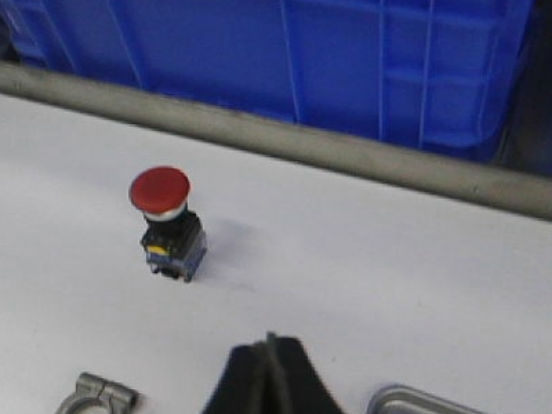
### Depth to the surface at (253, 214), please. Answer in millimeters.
505

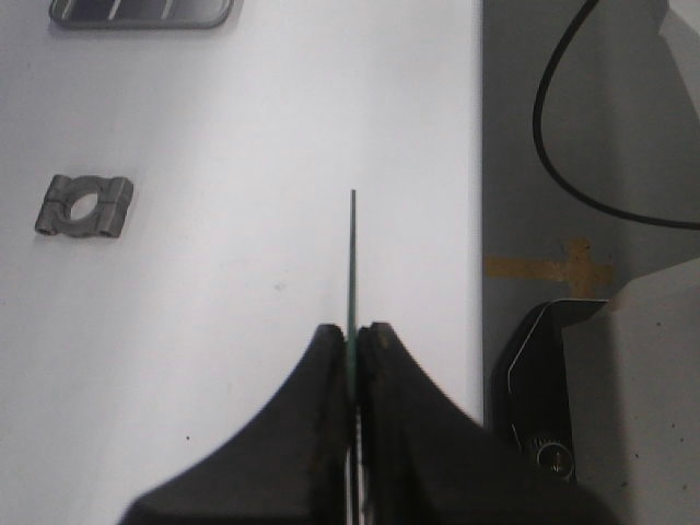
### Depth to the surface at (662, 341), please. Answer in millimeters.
613

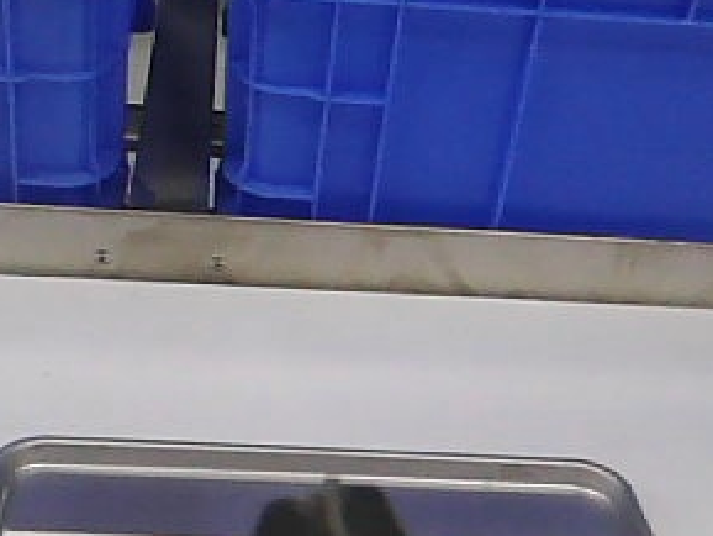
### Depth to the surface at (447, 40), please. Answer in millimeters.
558

